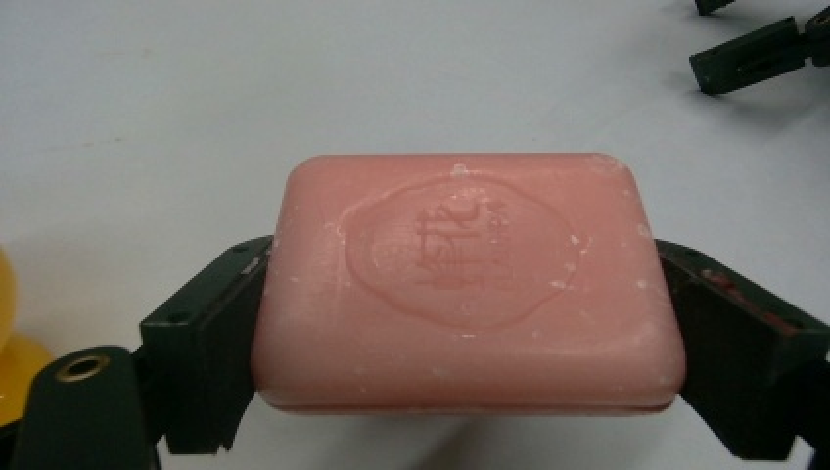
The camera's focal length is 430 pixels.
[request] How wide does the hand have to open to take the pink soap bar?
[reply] 49 mm
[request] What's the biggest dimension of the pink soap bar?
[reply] 71 mm
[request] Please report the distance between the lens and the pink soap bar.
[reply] 73 mm
